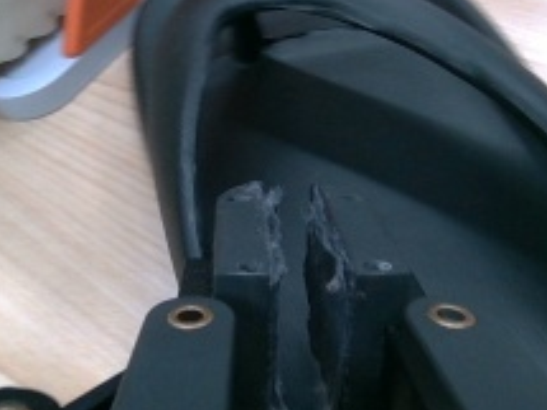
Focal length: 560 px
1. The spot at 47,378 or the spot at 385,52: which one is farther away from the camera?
The spot at 385,52.
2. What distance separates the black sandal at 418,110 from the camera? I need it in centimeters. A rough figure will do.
19 cm.
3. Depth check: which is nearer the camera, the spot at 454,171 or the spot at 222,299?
The spot at 222,299.
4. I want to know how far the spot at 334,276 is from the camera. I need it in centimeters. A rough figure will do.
8 cm.
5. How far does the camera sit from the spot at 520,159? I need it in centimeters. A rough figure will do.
17 cm.
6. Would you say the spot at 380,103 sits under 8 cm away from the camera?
No.
